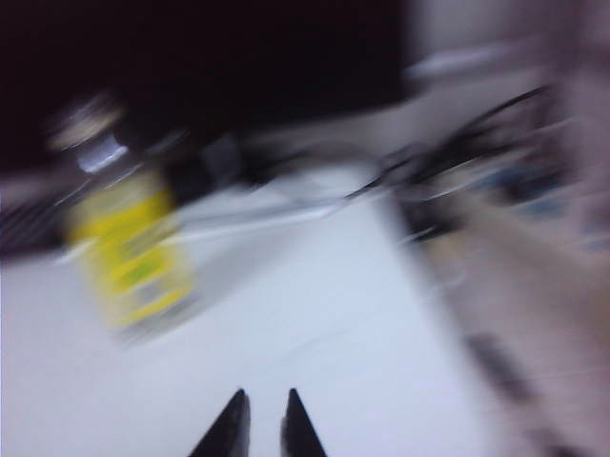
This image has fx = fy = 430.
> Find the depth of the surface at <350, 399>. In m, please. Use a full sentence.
The surface at <350, 399> sits 0.264 meters from the camera.
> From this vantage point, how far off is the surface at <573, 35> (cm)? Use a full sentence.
Looking through the camera, the surface at <573, 35> is about 52.8 centimeters away.
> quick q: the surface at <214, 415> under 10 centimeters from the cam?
no
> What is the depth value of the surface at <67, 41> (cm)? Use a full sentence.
The surface at <67, 41> has a depth from the camera of 42.2 centimeters.
